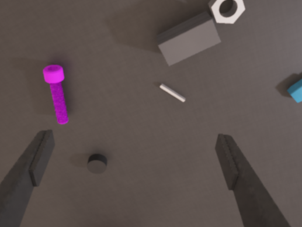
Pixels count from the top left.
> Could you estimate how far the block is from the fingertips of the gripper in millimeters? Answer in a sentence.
The gap from the gripper tips to the block is around 154 millimeters.
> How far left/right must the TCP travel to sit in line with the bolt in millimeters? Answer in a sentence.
To line the gripper up with the bolt, it needs to move 85 millimeters left.
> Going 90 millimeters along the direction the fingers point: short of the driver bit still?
yes
